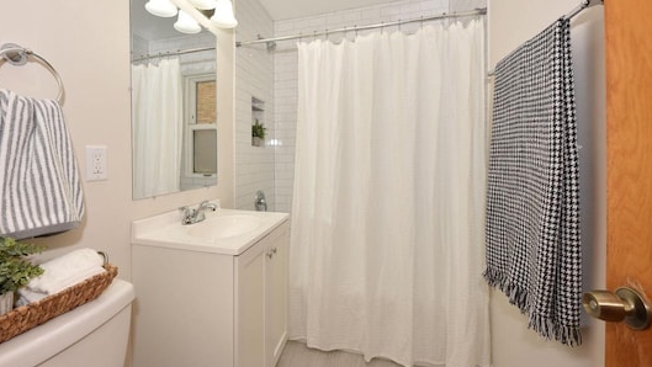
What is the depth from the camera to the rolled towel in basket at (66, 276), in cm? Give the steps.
Edge pixels: (19, 294), (105, 258)
Actual size parallel to the image plane ≈ 23.9 cm
Size in pixels = √((105 - 19)² + (294 - 258)²) = 93 px
Focal length ≈ 270 px
Depth = focal length × actual size / size in pixels = 270 × 23.9 / 93 = 69.4 cm
